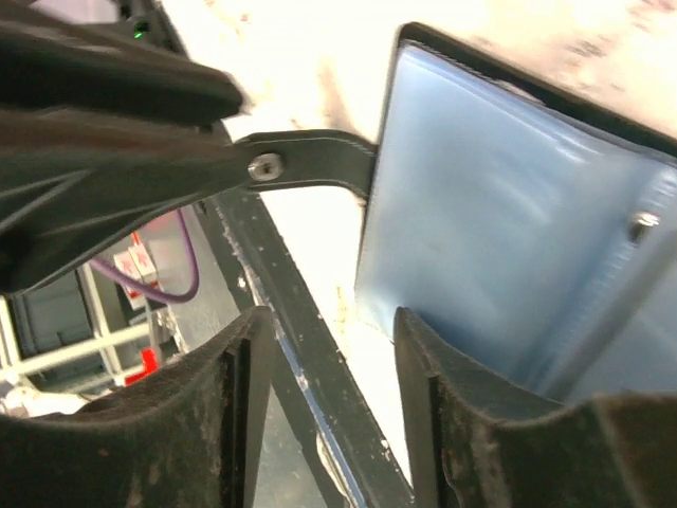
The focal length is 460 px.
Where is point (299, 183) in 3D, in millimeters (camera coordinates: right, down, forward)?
(-13, -23, 151)

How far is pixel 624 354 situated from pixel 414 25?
0.094 metres

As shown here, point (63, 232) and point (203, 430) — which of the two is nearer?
point (203, 430)

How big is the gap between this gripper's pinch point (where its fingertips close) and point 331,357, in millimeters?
93

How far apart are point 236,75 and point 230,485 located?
203 millimetres

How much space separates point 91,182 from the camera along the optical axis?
10.2 cm

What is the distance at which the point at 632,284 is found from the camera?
0.083 metres

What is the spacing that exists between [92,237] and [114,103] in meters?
0.036

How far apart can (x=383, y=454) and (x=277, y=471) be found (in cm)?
22.1

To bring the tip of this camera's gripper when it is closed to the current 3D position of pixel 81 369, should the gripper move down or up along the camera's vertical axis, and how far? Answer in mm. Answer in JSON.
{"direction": "down", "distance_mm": 494}

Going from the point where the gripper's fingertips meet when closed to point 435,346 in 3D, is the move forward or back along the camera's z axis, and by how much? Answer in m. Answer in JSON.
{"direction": "back", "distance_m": 0.046}

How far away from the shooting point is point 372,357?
19.5cm

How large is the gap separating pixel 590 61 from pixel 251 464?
11.6 centimetres

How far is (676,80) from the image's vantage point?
0.075 m

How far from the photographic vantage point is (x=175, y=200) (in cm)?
11.6

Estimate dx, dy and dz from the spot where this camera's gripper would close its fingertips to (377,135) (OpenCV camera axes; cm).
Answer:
(1.4, -5.8, 0.0)

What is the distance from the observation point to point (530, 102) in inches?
3.70

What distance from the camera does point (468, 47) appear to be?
109mm

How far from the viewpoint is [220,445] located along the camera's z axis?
88 mm

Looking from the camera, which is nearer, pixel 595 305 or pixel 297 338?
pixel 595 305

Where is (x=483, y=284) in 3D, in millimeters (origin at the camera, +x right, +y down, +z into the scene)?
(36, 8, 114)

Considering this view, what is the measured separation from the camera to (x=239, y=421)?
0.334ft

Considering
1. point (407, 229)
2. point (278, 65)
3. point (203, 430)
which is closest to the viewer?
point (203, 430)

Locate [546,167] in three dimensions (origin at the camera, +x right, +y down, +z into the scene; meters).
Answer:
(0.042, -0.017, 0.092)

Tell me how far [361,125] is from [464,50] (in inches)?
2.03

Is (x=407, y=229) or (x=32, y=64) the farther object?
(x=407, y=229)

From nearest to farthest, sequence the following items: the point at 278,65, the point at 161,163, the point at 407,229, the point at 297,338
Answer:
the point at 161,163 < the point at 407,229 < the point at 278,65 < the point at 297,338
